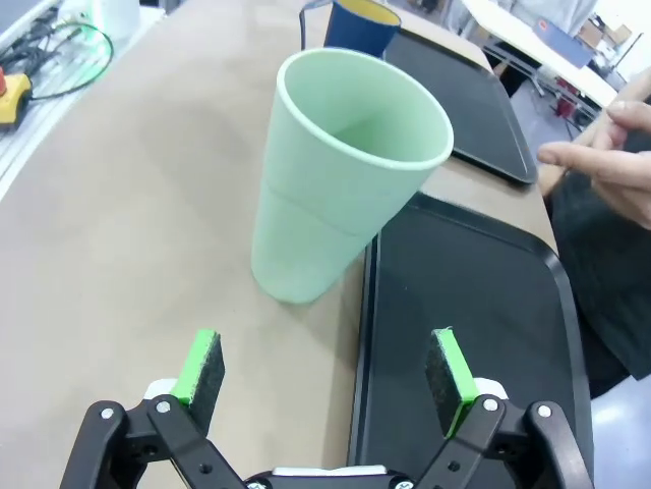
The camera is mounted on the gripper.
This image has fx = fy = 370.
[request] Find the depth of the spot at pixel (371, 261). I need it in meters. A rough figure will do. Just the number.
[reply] 0.30
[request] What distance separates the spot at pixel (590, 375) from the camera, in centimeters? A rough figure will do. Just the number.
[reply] 42
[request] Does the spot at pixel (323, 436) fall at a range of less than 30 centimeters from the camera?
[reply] yes
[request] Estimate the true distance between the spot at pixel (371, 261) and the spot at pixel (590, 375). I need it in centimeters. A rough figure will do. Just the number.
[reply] 40
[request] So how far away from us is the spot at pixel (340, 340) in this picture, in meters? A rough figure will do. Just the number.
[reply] 0.27
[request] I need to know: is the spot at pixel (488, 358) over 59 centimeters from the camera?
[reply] no
